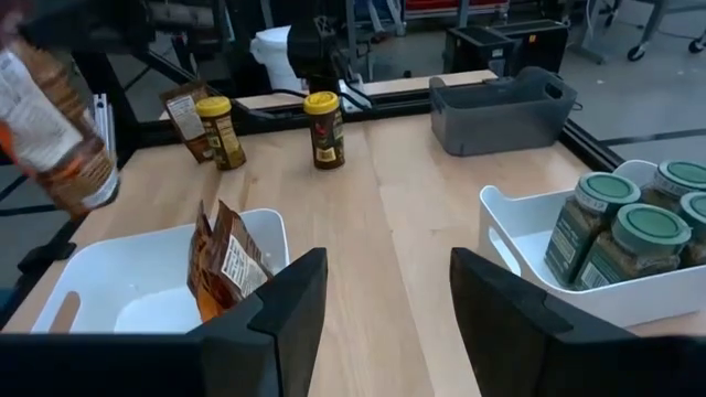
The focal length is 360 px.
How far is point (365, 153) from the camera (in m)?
0.582
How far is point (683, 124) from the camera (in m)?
2.218
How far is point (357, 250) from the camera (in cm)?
41.3
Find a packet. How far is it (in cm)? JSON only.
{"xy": [180, 99], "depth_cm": 54.1}
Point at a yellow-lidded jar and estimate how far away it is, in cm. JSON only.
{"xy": [214, 106], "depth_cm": 50.9}
